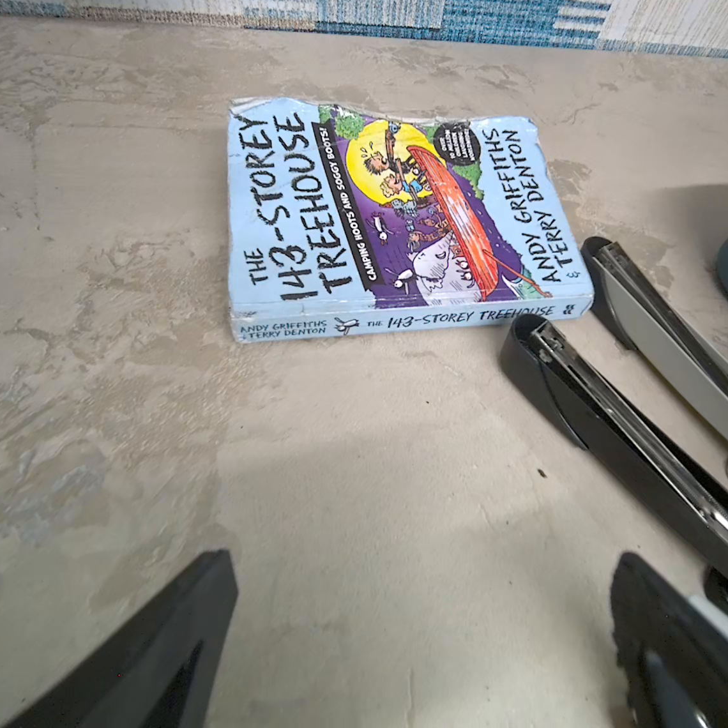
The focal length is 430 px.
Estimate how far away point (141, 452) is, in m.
0.18
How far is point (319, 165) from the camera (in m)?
0.24
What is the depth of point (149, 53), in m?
0.32
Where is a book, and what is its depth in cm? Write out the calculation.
Location: (398, 223)
Opposite edges: (229, 222), (558, 199)
Size in the image = √((558 - 229)² + (222 - 199)²) = 330 px
Physical size ≈ 19.4 cm
Distance from the camera = focal length · physical size / size in the image = 430 · 19.4 / 330 = 25.3 cm
